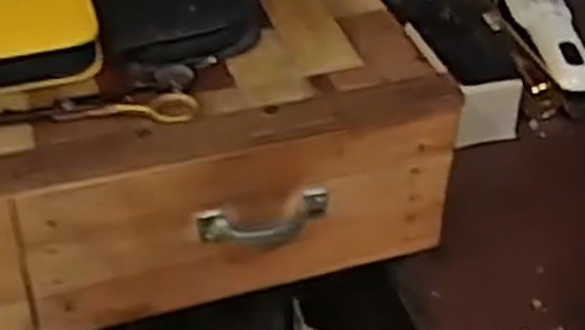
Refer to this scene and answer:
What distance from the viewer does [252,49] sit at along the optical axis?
53.9 centimetres

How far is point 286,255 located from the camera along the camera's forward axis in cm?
53.5

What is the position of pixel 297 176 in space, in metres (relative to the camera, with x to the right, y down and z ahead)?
(0.002, 0.006, 0.496)

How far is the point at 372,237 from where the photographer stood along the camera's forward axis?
55.1 cm

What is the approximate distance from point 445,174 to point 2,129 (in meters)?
0.25

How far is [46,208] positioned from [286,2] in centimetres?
21.7

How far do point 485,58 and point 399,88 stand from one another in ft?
0.86

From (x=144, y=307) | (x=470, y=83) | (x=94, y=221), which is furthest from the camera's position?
(x=470, y=83)

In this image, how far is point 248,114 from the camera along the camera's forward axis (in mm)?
483

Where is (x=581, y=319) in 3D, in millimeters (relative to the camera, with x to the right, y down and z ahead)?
(183, 98, 597)

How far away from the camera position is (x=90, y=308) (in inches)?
19.93

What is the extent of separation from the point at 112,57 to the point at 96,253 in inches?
4.41

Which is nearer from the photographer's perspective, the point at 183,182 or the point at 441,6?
the point at 183,182

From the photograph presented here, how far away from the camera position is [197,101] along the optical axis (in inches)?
19.54

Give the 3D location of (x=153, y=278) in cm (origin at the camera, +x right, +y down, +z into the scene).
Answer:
(-7.7, 6.3, 50.8)

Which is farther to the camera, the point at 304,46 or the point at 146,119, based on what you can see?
the point at 304,46

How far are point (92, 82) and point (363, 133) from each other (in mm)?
158

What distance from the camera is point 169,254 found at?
50.3 cm

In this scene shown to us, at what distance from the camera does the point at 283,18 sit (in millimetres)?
567

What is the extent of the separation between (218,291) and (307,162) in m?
0.10

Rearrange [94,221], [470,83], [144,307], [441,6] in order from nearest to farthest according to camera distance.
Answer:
[94,221]
[144,307]
[470,83]
[441,6]

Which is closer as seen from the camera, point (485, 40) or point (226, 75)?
point (226, 75)

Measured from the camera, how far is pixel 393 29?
557 millimetres
